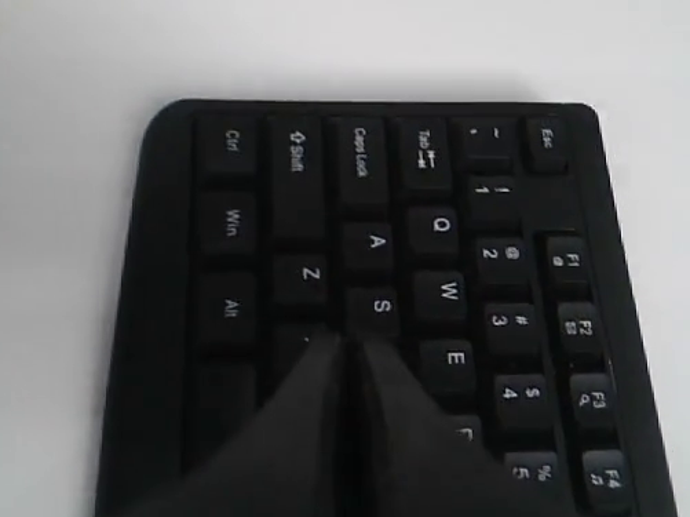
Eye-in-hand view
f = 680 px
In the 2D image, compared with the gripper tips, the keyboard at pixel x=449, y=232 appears higher.
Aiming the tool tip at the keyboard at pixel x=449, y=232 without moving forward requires 1.2 inches right and 0.2 inches up.
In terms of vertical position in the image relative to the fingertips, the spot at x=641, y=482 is further down.
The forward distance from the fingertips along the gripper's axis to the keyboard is 3.1 inches.
